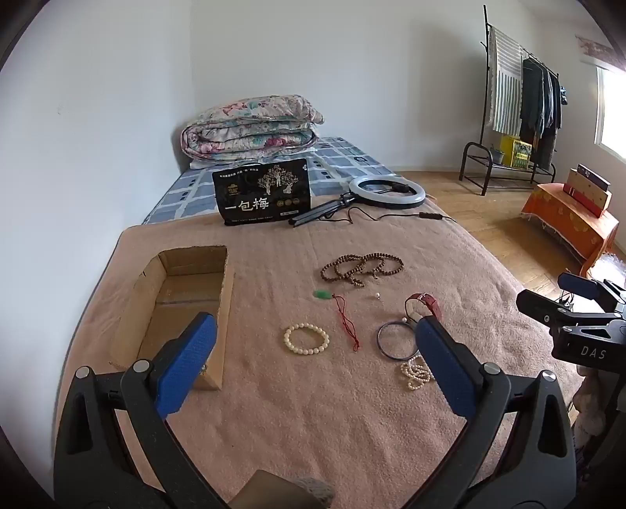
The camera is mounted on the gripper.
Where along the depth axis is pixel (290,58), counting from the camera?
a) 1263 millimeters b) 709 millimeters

a

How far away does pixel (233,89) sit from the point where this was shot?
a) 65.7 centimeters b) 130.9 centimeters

b

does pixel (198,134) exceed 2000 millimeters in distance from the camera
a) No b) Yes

a

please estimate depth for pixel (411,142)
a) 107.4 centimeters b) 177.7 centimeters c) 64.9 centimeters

b

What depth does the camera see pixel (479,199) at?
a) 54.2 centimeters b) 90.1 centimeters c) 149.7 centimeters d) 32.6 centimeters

c

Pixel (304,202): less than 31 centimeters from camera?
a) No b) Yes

a

